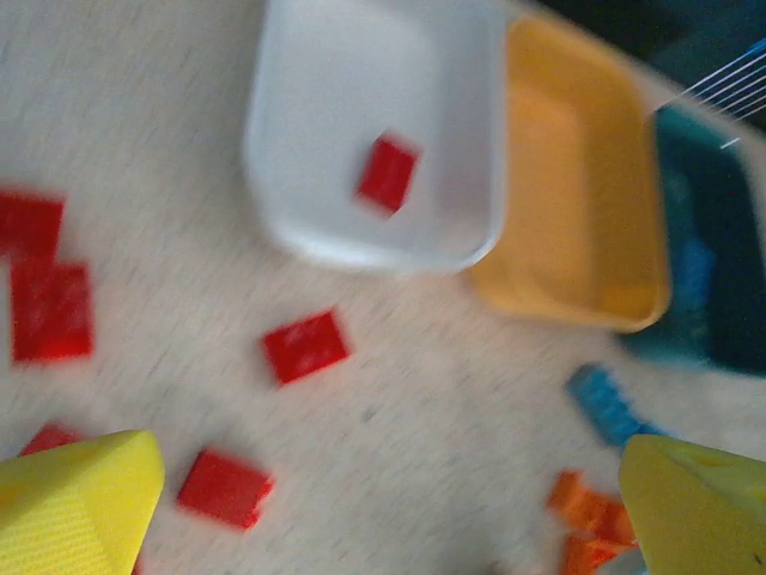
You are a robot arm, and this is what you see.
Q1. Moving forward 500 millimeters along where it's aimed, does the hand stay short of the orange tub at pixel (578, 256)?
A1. no

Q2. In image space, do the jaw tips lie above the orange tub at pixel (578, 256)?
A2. no

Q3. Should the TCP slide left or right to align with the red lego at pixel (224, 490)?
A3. left

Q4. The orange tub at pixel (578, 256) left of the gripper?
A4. no

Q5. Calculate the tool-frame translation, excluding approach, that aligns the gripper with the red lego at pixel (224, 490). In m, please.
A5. 0.085 meters left, 0.129 meters down

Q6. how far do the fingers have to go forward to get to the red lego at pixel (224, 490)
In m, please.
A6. 0.096 meters

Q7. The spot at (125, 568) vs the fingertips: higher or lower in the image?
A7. lower

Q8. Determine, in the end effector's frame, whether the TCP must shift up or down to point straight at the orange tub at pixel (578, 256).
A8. down

